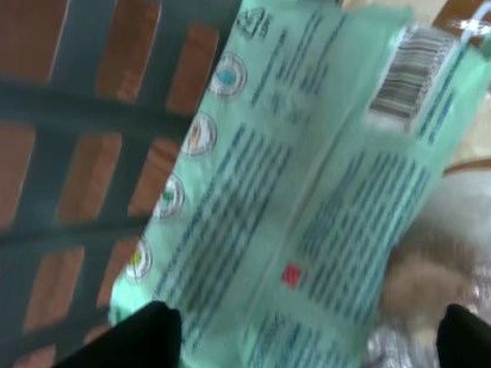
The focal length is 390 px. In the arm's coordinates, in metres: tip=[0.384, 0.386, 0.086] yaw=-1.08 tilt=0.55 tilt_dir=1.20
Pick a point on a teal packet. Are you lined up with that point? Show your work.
Teal packet: at (346, 89)
Going straight down, the gripper lands at: (301, 321)
Offset right in the picture: about 0.007 m
Offset up in the picture: about 0.060 m
Picture right, in the arm's axes = (cos(yaw), sin(yaw)) = (cos(-1.08), sin(-1.08)) = (0.471, -0.882)
Picture up, in the arm's axes = (-sin(yaw), cos(yaw)) = (0.882, 0.471)
Move = offset right * picture right + offset up * picture up = 0.007 * (0.471, -0.882) + 0.060 * (0.882, 0.471) = (0.056, 0.022) m
New position = tip + move = (0.384, 0.386) + (0.056, 0.022) = (0.440, 0.408) m
Distance to move = sqrt(0.056^2 + 0.022^2) = 0.060 m
Lined up (within 0.02 m)? 0.060 >= 0.02, so no
